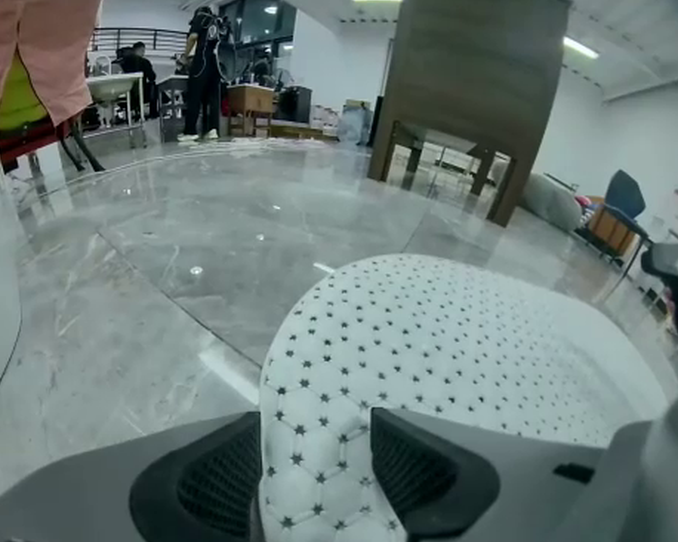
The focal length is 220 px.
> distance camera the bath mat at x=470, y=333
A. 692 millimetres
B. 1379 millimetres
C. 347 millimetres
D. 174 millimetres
D
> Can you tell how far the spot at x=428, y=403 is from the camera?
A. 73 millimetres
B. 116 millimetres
B
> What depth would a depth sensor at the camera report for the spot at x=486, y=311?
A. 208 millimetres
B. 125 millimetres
A
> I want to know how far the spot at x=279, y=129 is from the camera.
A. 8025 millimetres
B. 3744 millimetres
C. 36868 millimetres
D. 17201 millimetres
B
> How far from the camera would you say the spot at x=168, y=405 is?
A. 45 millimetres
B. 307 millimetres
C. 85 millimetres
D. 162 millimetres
C
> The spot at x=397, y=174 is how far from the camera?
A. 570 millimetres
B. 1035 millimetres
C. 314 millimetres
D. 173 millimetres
B
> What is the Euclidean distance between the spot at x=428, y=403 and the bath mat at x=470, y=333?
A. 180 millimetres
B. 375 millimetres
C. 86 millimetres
C
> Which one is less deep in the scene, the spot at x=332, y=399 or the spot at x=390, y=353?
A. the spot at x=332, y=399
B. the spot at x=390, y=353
A
